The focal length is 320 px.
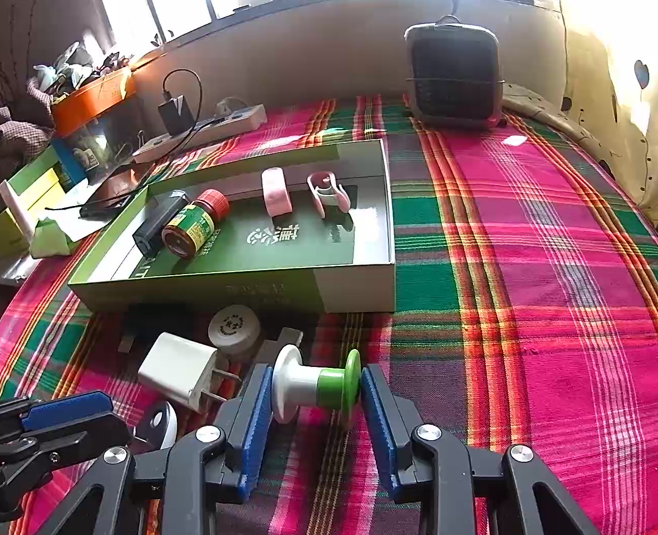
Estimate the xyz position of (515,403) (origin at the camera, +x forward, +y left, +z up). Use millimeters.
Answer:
(114, -85, -58)

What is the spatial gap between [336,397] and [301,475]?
0.040 m

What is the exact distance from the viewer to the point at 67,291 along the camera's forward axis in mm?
248

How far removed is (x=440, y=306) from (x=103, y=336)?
23.1 cm

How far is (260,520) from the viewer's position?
0.096m

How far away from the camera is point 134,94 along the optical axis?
0.556m

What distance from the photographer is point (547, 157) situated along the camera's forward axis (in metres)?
0.269

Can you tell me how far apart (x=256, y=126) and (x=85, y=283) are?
369 mm

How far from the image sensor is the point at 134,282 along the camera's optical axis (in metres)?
0.170

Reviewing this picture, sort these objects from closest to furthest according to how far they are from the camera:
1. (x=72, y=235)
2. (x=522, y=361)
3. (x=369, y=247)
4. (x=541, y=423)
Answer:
(x=541, y=423), (x=522, y=361), (x=369, y=247), (x=72, y=235)

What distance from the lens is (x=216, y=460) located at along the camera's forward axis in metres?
0.067

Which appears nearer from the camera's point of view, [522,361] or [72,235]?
[522,361]

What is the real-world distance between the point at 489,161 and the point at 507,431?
253 millimetres

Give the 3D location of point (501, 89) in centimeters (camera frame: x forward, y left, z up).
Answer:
(28.5, -20.2, 21.1)

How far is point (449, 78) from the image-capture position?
29.6 centimetres

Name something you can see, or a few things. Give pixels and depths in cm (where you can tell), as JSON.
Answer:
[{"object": "power strip", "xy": [209, 127], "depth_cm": 45.3}, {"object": "white-and-green plastic spool", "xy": [316, 386], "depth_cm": 11.2}, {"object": "shallow green cardboard tray", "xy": [234, 289], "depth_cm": 16.2}, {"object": "round white cap", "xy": [234, 329], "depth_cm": 15.1}, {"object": "white plastic charger", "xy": [181, 371], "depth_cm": 13.5}, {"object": "red-capped glass bottle", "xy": [194, 225]}]

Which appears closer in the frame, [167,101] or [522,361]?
[522,361]

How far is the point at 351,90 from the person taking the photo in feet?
1.703
